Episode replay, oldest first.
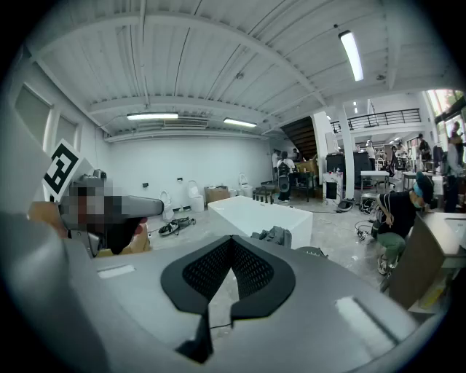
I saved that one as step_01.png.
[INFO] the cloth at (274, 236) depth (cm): 69
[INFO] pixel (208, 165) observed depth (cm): 390
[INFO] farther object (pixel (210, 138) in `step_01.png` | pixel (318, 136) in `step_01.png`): pixel (210, 138) in `step_01.png`
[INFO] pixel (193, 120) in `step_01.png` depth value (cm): 278
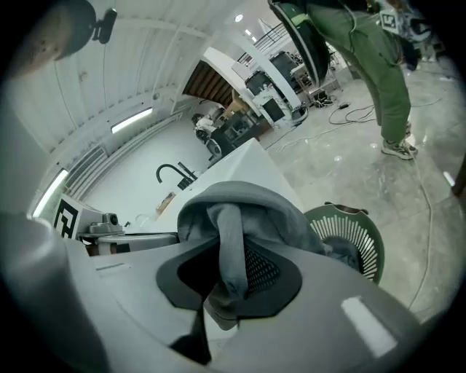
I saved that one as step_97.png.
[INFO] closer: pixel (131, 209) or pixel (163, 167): pixel (131, 209)
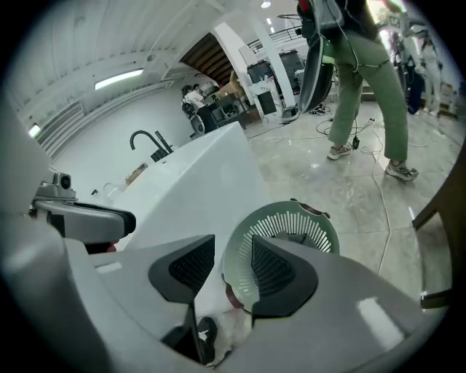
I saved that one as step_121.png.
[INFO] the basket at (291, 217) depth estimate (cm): 40
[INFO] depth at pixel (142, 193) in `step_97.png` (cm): 261
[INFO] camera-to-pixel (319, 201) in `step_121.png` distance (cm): 56
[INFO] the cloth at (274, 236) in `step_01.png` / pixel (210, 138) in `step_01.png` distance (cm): 397
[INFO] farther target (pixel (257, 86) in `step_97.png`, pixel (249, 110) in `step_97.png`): pixel (249, 110) in `step_97.png`
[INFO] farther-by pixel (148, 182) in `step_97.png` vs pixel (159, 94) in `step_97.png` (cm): 97
